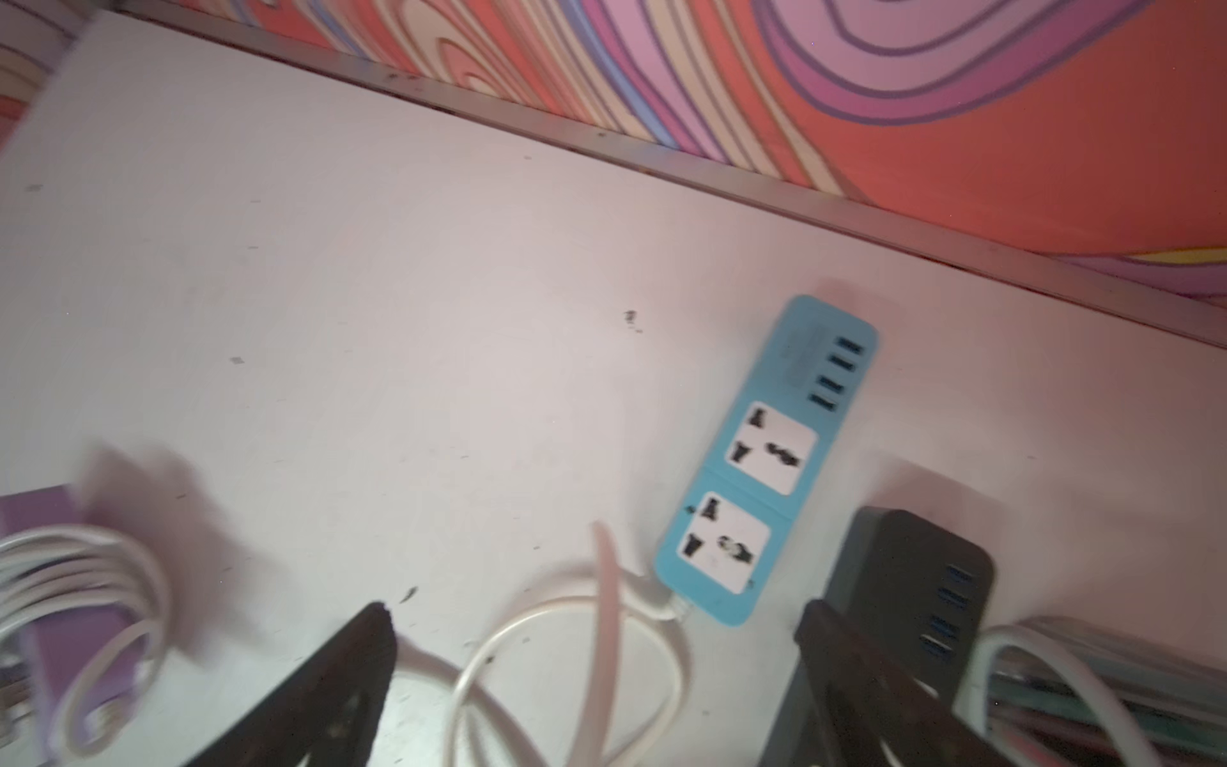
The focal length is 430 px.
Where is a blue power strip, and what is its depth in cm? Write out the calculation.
Location: (743, 502)
Edge pixels: (694, 602), (835, 309)
Span in pixels = √((835 - 694)² + (602 - 309)²) = 325 px
Actual span ≈ 16.2 cm
Distance from the camera = focal length × actual span / span in pixels = 430 × 16.2 / 325 = 21.4 cm
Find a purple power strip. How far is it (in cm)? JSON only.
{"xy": [83, 635], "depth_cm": 22.2}
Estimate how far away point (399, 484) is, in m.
0.275
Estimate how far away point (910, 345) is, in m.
0.252
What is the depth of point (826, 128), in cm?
27.6
